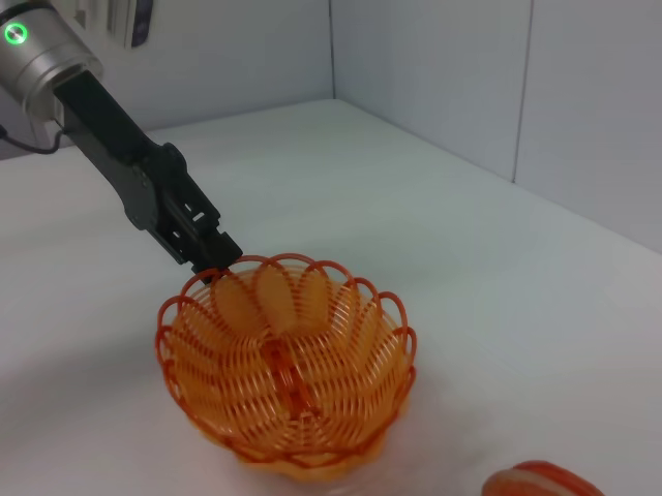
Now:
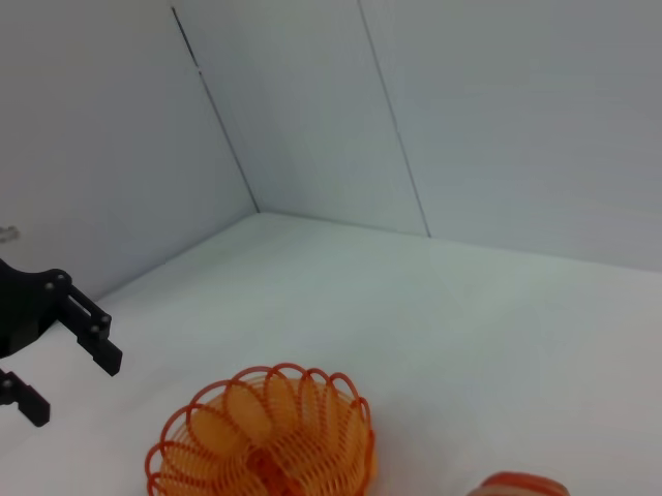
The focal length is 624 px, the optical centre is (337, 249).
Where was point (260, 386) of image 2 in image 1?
[296, 276]
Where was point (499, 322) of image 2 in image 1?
[572, 300]
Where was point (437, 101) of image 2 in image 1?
[593, 34]
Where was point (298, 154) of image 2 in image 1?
[404, 49]
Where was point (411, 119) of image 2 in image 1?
[553, 46]
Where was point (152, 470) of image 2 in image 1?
[164, 322]
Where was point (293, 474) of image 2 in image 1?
[307, 378]
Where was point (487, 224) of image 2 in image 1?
[590, 192]
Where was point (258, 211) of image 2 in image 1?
[334, 96]
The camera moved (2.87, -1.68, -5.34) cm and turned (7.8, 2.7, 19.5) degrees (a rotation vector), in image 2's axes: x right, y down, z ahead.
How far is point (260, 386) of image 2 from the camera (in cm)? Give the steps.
Match in image 1: (296, 276)
Lens distortion: small
Corrected for the turn = (296, 276) rotated by (-7.8, -2.7, -19.5) degrees = (292, 378)
Shift in x = 292 - 260 = 32 px
Pixels from centre = 292 - 337 = -45 px
Depth = (focal length * move right - pixels from centre * move ahead) / shift = (624 * 2.87 - (-45) * (-5.34)) / 32 = (1790.88 - 240.3) / 32 = 1550.58 / 32 = 48.5 cm
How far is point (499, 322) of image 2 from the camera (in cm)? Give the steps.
Match in image 1: (572, 300)
Lens distortion: small
Corrected for the turn = (572, 300) rotated by (-7.8, -2.7, -19.5) degrees = (560, 307)
Shift in x = 560 - 499 = 61 px
Pixels from centre = 560 - 337 = 223 px
Depth = (focal length * move right - pixels from centre * move ahead) / shift = (624 * 2.87 - 223 * (-5.34)) / 61 = (1790.88 - (-1190.82)) / 61 = 2981.7 / 61 = 48.9 cm
